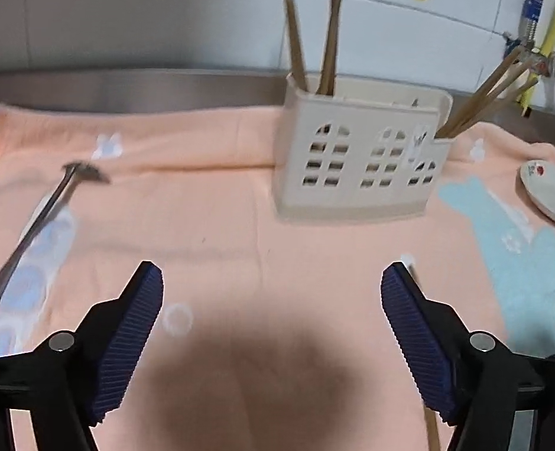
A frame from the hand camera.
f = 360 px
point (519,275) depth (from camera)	36.1 cm
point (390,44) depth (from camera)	42.8 cm
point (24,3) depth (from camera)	29.7 cm
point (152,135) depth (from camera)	41.4 cm
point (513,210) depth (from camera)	46.6 cm
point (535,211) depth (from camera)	46.8 cm
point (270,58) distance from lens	41.7 cm
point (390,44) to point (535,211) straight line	34.3 cm
